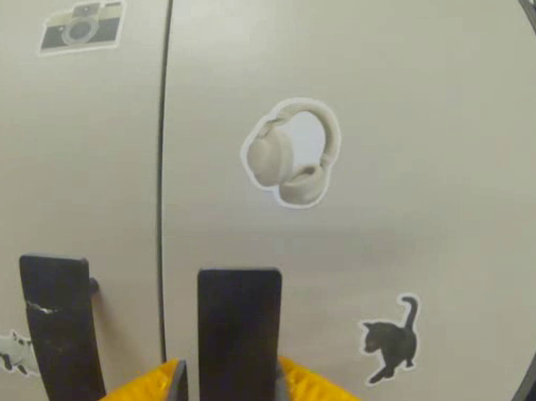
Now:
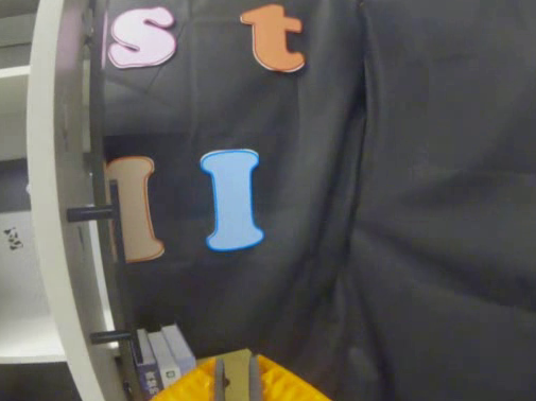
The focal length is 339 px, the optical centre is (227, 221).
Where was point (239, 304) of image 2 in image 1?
hidden
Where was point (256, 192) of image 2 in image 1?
hidden
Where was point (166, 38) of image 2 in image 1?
hidden
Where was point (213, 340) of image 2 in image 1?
hidden
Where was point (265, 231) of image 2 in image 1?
hidden
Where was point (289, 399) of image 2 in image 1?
on the gripper
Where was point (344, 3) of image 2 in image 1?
out of view
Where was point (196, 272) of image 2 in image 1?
hidden
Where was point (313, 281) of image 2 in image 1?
hidden
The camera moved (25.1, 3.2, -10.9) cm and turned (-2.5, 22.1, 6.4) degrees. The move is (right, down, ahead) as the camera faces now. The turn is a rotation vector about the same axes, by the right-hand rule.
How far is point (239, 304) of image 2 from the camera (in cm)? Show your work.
In image 1: hidden, so can't triangulate
Estimated depth ~ 88.1 cm
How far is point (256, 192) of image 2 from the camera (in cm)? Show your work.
In image 1: hidden, so can't triangulate
Estimated depth ~ 82.0 cm
